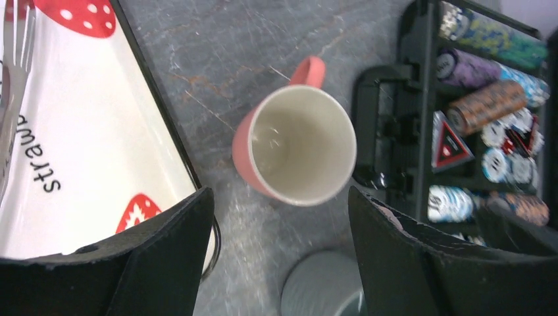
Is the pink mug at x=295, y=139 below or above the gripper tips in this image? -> above
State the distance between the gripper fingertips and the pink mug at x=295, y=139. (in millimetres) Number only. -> 137
